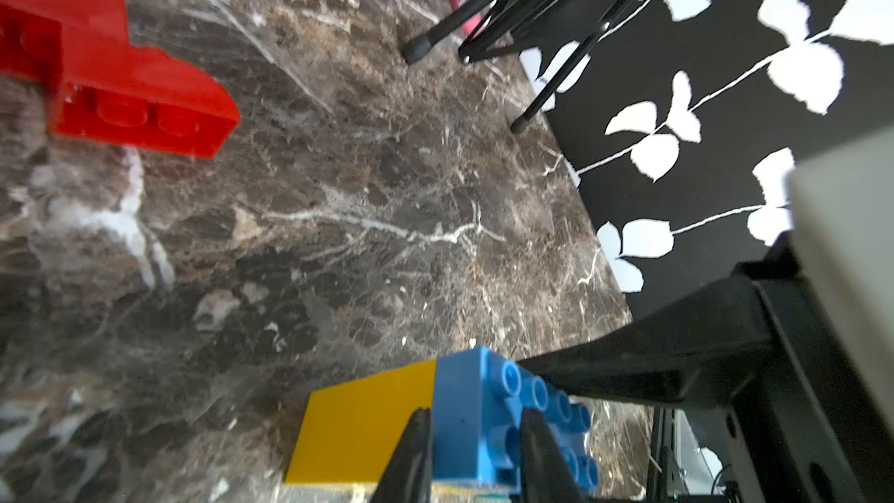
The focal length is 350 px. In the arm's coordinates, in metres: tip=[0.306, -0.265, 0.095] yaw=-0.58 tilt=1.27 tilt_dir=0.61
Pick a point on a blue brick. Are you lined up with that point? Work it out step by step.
Blue brick: at (485, 388)
Where the gripper would land if it went straight down: (378, 436)
Gap right in the picture ~ -0.007 m (measured parallel to the ground, though from here the point appears right of the landing spot)
Gap up in the picture ~ 0.006 m
Picture right, in the arm's axes = (cos(yaw), sin(yaw)) = (cos(-0.58), sin(-0.58)) = (0.836, -0.548)
Picture up, in the arm's axes = (-sin(yaw), cos(yaw)) = (0.548, 0.836)
Move = gap right * picture right + gap up * picture up = -0.007 * (0.836, -0.548) + 0.006 * (0.548, 0.836) = (-0.003, 0.009) m
Target = tip + move = (0.306, -0.265) + (-0.003, 0.009) = (0.303, -0.256) m
Distance to move = sqrt((-0.003)**2 + 0.009**2) = 0.009 m
Lined up (within 0.02 m)? 0.009 < 0.02, so yes
